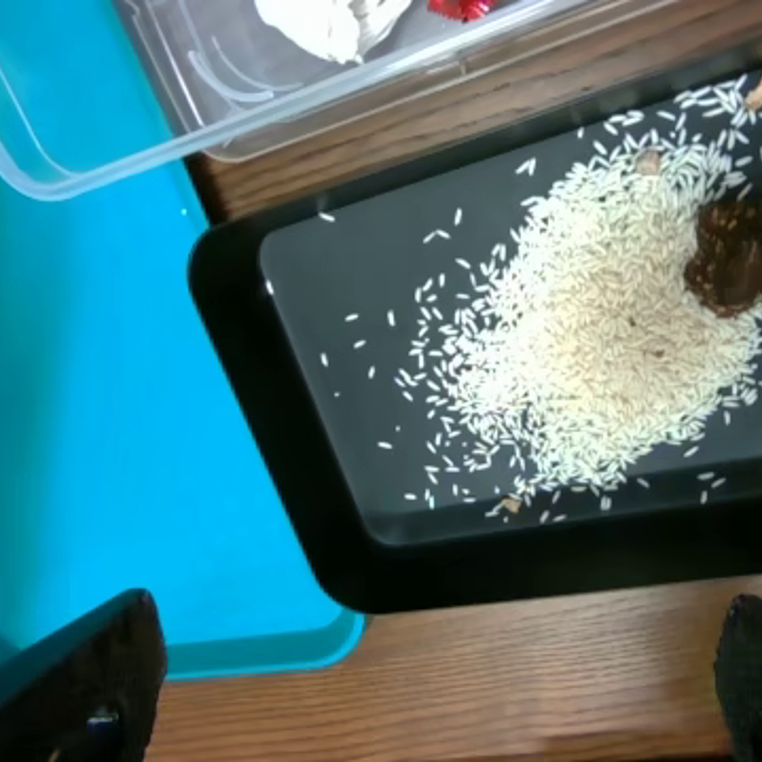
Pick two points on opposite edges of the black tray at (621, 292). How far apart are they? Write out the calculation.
Real size ≈ 19.7 cm
Opposite edges: (560, 109), (715, 574)
Size in the image = √((715 - 560)² + (574 - 109)²) = 490 px
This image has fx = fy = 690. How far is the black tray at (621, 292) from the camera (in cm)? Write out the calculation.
Distance from the camera = focal length × real size / size in the image = 690 × 19.7 / 490 = 27.7 cm
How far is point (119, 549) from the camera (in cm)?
40.1
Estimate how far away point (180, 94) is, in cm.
28.5
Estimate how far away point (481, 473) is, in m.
0.322
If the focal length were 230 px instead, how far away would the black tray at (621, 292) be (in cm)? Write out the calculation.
Distance from the camera = focal length × real size / size in the image = 230 × 19.7 / 490 = 9.2 cm
